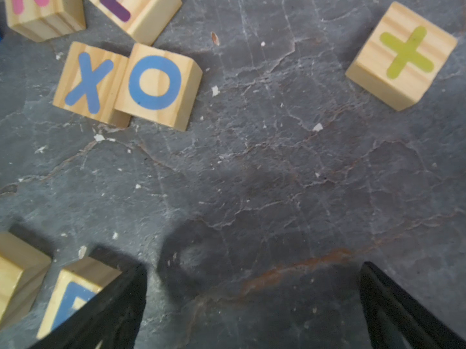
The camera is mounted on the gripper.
In the photo, is the cube at (162, 78) right or left of the block at (399, 62)?
A: right
B: left
=> B
In the robot's view, is the block at (399, 62) narrower than 70 millimetres?
A: Yes
B: No
=> A
